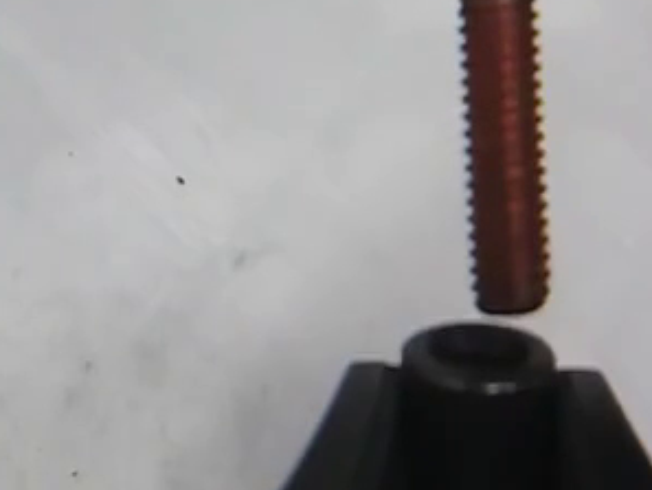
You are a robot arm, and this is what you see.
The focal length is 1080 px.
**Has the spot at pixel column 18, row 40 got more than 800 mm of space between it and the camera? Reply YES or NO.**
NO

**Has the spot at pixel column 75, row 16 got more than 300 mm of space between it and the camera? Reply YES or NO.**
YES

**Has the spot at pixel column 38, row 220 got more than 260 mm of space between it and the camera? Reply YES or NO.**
YES

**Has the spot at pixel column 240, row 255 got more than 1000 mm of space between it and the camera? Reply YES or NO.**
NO

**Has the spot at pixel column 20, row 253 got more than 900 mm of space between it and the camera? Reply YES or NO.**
NO

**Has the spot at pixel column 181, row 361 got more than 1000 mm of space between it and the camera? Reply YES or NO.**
NO

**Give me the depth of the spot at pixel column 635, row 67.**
About 604 mm

